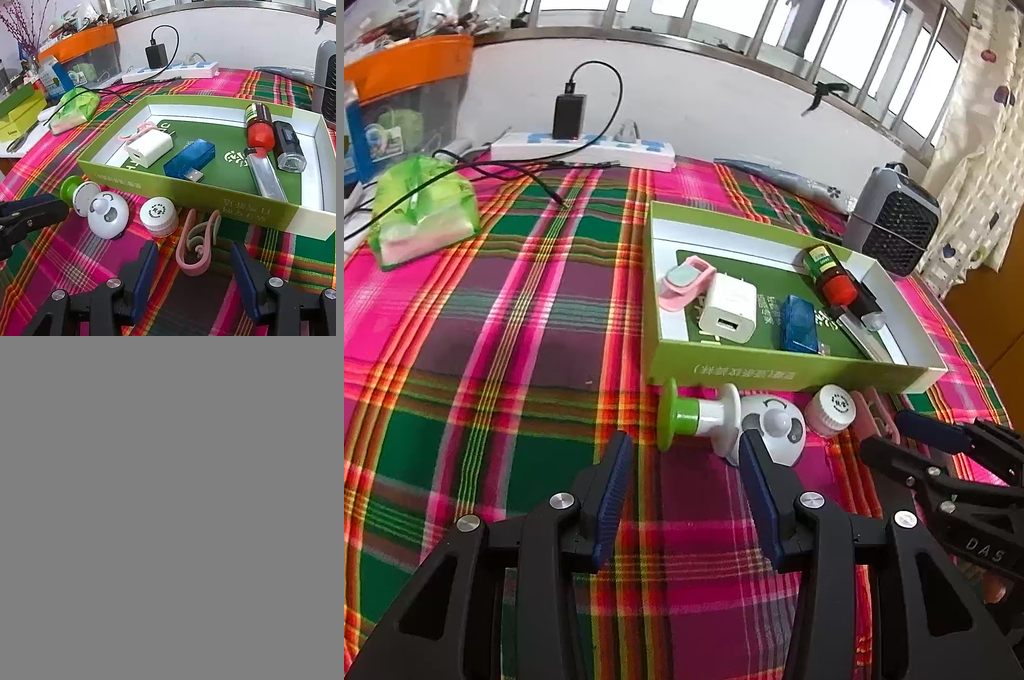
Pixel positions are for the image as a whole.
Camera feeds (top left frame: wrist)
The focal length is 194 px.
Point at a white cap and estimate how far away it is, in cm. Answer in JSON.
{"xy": [159, 217], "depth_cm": 13.7}
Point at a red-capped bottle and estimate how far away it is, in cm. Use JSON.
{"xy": [259, 128], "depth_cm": 17.6}
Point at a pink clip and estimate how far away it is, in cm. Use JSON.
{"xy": [198, 245], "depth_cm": 12.2}
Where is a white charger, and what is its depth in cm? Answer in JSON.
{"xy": [149, 148], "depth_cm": 18.5}
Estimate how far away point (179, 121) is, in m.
0.25
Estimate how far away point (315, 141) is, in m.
0.19
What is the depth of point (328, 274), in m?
0.11
